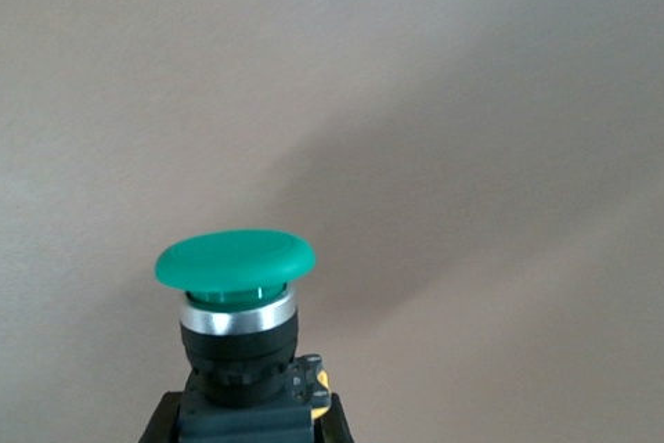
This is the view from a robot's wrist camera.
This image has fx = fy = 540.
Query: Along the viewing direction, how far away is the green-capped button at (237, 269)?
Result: 12.5 cm
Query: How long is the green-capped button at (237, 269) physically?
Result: 3.8 cm
